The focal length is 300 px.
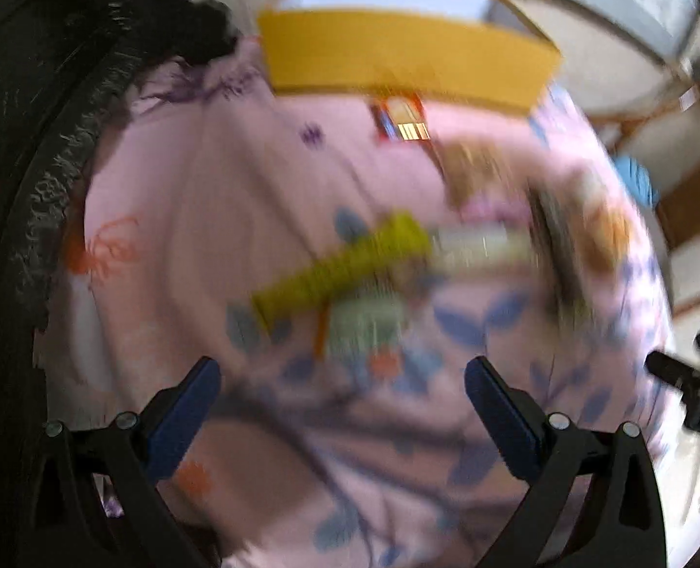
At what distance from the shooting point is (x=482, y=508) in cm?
16.5

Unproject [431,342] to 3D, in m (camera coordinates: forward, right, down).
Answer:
(0.210, 0.059, 0.042)

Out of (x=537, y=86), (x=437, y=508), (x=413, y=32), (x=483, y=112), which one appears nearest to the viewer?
(x=437, y=508)

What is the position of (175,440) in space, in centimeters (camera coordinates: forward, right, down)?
(6.8, -5.1, 4.7)

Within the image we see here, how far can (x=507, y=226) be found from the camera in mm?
217

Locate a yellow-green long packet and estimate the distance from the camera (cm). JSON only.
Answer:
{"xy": [337, 264], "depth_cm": 20.6}

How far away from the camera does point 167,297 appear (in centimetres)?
22.2

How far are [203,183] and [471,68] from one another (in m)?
0.305

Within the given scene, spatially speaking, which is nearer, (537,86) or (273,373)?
(273,373)

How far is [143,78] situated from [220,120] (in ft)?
0.848

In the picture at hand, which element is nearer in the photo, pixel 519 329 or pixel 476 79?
pixel 519 329

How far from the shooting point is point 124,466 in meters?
0.043

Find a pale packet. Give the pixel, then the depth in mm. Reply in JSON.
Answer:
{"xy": [482, 244], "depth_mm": 212}

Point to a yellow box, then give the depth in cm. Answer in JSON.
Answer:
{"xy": [404, 55], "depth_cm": 23.6}

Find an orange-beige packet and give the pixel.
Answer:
[605, 226]

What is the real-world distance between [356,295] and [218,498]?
196 millimetres

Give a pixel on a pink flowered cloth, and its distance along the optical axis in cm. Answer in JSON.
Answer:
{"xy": [226, 198], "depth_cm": 25.4}

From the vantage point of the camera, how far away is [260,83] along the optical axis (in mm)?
311

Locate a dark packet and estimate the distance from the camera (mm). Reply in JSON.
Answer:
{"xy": [556, 251], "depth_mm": 214}

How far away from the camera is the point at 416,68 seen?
0.250 metres

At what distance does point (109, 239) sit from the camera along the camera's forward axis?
233mm

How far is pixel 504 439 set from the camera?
0.074 m

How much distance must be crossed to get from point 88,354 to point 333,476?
0.250 meters
